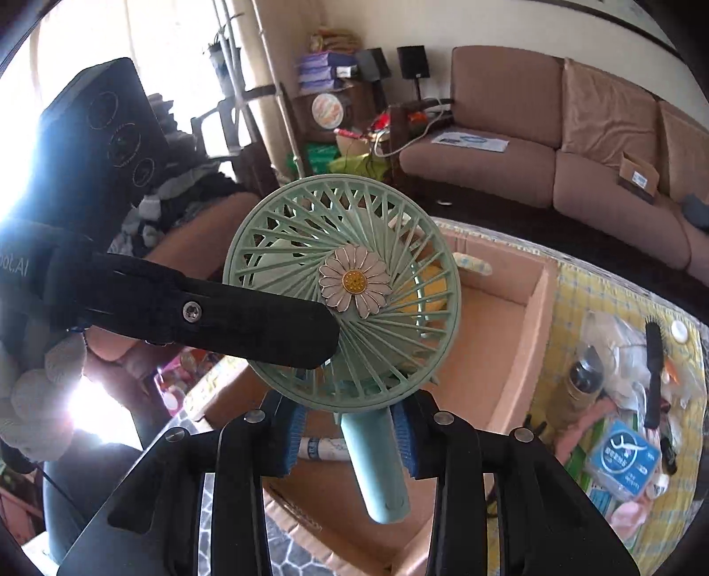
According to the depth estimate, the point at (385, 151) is 110cm from the camera.
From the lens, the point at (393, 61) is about 124cm away.
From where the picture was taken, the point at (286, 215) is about 10cm away.
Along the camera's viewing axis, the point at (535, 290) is 29cm out.
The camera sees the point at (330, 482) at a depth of 22cm.
